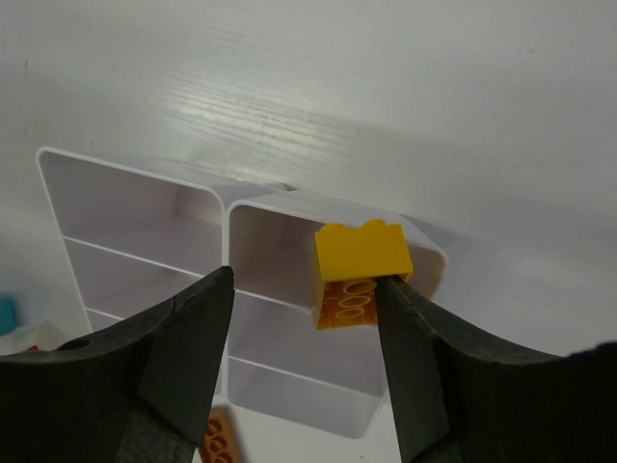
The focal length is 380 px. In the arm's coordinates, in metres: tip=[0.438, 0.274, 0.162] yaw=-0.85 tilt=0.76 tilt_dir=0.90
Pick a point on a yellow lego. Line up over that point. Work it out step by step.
Yellow lego: at (362, 253)
Where the gripper would land: (342, 229)
Error right in the picture ~ 0.023 m
Error up in the picture ~ 0.011 m (as if seen from straight overhead; perspective puts the point's pixel below the landing spot)
Picture right, in the arm's axes = (cos(yaw), sin(yaw)) = (cos(-0.85), sin(-0.85)) = (0.660, -0.751)
Picture up, in the arm's axes = (-sin(yaw), cos(yaw)) = (0.751, 0.660)
Move = error right * picture right + error up * picture up = 0.023 * (0.660, -0.751) + 0.011 * (0.751, 0.660) = (0.023, -0.010) m
Target = tip + move = (0.438, 0.274) + (0.023, -0.010) = (0.461, 0.264) m
Length of the move = sqrt(0.023**2 + (-0.010)**2) = 0.025 m
Lined up already (within 0.02 m)? 0.025 >= 0.02, so no
